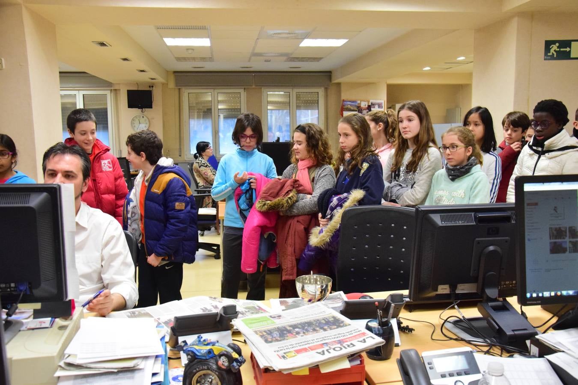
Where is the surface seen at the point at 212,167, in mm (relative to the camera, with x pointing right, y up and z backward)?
(-1225, 401, -6918)

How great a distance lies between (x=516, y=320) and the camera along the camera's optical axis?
56.7 inches

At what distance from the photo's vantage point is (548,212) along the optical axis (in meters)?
1.24

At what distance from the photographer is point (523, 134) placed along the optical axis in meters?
3.73

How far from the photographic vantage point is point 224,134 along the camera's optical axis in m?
10.6

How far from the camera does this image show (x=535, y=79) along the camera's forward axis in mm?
4324

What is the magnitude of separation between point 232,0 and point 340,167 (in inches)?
88.8

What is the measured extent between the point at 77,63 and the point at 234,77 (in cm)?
367

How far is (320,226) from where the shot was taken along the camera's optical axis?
257cm

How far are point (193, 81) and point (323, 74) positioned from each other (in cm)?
304

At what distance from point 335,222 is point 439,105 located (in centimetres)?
1068

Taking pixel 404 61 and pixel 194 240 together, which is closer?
pixel 194 240

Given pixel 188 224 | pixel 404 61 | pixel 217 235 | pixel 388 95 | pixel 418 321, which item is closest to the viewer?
pixel 418 321

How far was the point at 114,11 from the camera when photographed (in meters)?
4.15

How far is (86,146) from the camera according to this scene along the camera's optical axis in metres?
2.94

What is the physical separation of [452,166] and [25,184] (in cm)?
209

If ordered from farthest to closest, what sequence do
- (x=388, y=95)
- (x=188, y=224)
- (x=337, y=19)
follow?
(x=388, y=95) > (x=337, y=19) > (x=188, y=224)

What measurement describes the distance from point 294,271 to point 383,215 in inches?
28.6

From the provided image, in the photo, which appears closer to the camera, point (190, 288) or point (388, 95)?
point (190, 288)

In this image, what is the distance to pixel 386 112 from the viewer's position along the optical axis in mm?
3574

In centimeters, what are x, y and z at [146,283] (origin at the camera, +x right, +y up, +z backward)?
(-87, -55, -263)

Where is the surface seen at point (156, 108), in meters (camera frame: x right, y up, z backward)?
(-3.01, 1.90, -9.77)

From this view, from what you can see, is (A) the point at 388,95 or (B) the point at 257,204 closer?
(B) the point at 257,204
